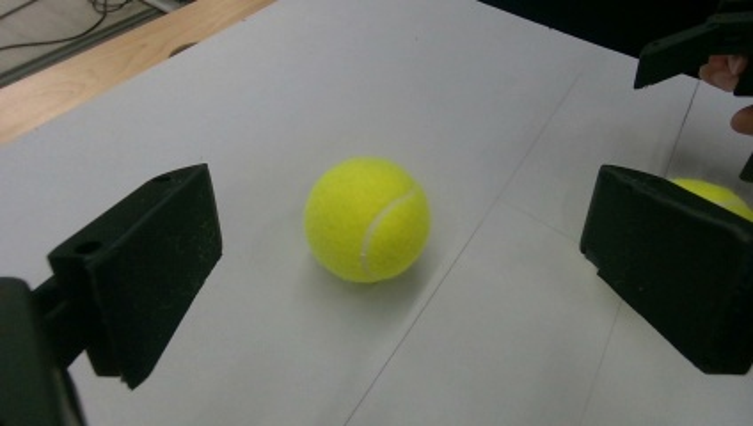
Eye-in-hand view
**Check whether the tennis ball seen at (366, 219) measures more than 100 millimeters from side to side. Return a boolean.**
False

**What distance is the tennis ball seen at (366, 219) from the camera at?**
176 millimeters.

